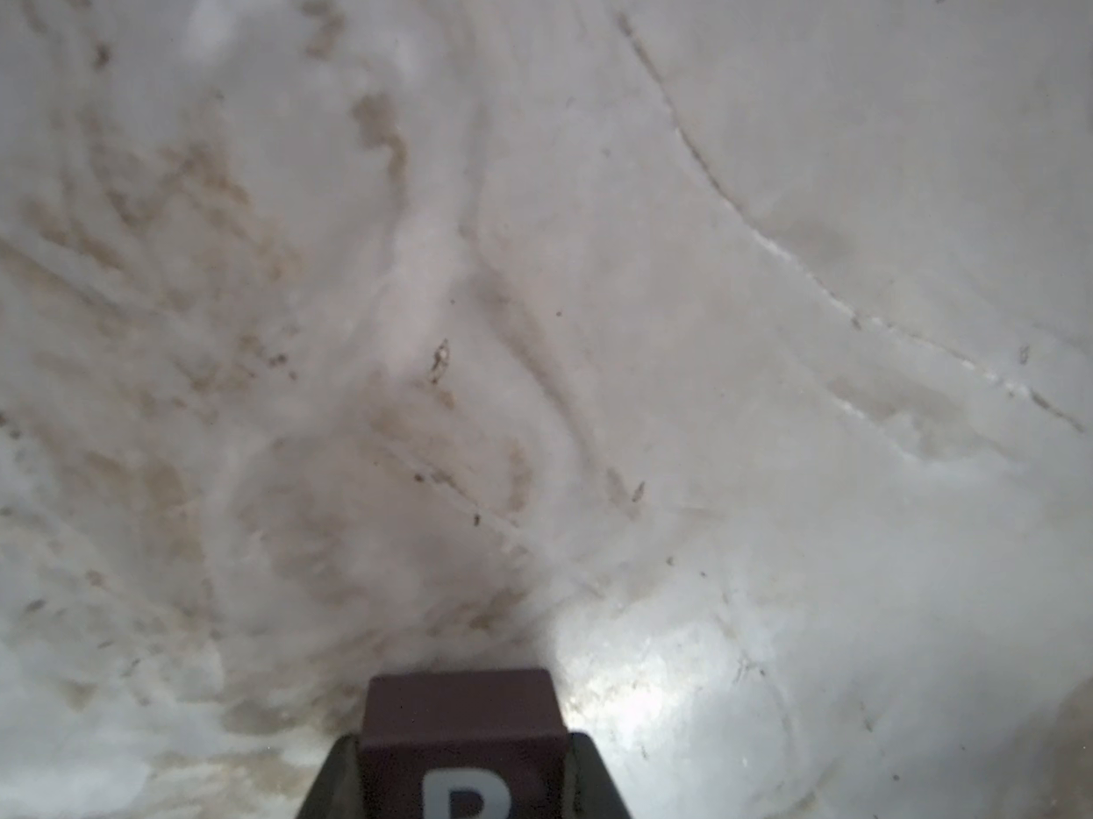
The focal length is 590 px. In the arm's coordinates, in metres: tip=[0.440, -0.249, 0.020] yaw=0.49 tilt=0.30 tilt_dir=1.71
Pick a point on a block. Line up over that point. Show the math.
Block: at (460, 737)
Where the gripper would land: (471, 765)
Offset right in the picture ≈ -0.003 m
Offset up in the picture ≈ 0.012 m
Picture right, in the arm's axes = (cos(yaw), sin(yaw)) = (cos(0.49), sin(0.49)) = (0.882, 0.471)
Picture up, in the arm's axes = (-sin(yaw), cos(yaw)) = (-0.471, 0.882)
Move = offset right * picture right + offset up * picture up = -0.003 * (0.882, 0.471) + 0.012 * (-0.471, 0.882) = (-0.008, 0.009) m
New position = tip + move = (0.440, -0.249) + (-0.008, 0.009) = (0.432, -0.240) m
Length of the move = sqrt((-0.008)^2 + 0.009^2) = 0.012 m
Lined up before the move (within 0.02 m)? 0.012 < 0.02, so yes
